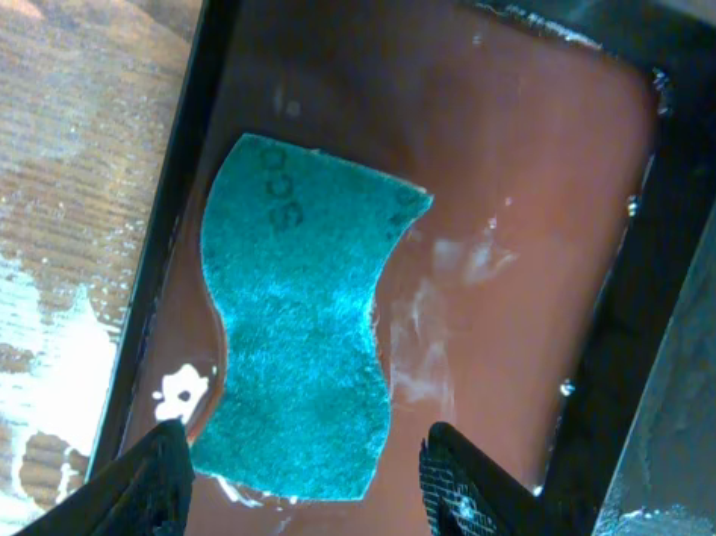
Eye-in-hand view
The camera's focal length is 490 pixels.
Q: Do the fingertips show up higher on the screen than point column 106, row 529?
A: Yes.
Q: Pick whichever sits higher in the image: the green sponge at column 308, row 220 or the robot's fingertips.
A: In the image, the green sponge at column 308, row 220 appears higher than the robot's fingertips.
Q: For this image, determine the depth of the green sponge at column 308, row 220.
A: Around 0.157 m.
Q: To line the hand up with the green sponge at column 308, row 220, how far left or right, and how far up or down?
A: Move the gripper 0.001 m to the right and 0.018 m up.
